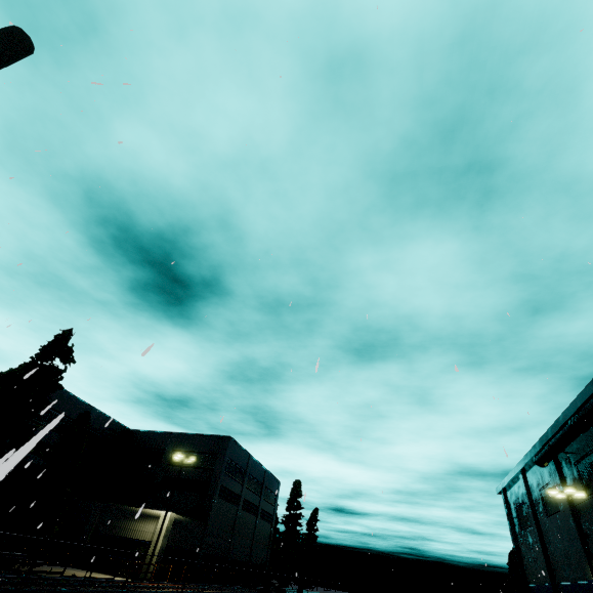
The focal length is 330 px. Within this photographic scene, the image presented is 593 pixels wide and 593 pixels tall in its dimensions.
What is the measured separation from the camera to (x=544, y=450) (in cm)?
2957

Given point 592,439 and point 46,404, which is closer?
point 46,404

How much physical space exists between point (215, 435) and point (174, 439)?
19.7 feet

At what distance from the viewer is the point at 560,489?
29195mm

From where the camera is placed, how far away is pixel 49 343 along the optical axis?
24.2m

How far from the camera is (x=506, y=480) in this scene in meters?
42.1

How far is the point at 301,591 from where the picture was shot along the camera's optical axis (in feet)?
130

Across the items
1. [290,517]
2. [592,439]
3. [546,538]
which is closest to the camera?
[592,439]

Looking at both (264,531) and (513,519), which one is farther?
(264,531)

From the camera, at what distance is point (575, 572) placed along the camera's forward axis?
28.2 metres

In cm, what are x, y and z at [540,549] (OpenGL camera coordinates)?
(2582, -2723, -3392)

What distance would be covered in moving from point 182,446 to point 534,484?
141 feet

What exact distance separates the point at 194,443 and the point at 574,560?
41792 millimetres

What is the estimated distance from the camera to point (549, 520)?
107 ft

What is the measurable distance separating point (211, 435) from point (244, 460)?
23.5 ft

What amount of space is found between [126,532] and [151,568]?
15.4ft

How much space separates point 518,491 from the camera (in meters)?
40.8

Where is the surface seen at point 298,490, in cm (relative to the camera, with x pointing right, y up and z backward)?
(32, -4662, -7615)

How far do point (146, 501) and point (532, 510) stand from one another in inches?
1780

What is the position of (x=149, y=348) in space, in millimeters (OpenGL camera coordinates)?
(-1153, -434, -2542)

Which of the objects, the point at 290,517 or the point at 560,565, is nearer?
the point at 560,565

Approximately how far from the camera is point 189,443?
1737 inches

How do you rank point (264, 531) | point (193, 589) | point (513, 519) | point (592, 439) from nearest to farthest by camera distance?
1. point (592, 439)
2. point (193, 589)
3. point (513, 519)
4. point (264, 531)
